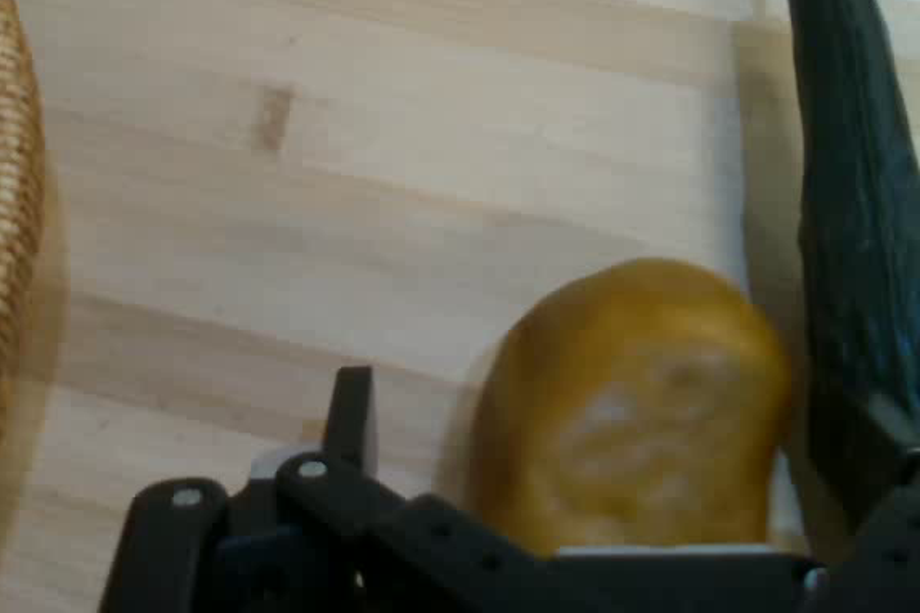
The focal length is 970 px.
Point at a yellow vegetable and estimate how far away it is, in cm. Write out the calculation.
Position in the image: (636, 403)
Edge pixels: (478, 414), (791, 395)
Size in pixels = sqrt((791 - 478)**2 + (414 - 395)**2) = 314 px
Real size ~ 6.1 cm
Depth = focal length * real size / size in pixels = 970 * 6.1 / 314 = 18.8 cm
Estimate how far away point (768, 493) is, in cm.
18.6
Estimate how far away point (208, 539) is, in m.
0.114
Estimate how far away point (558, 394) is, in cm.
18.6
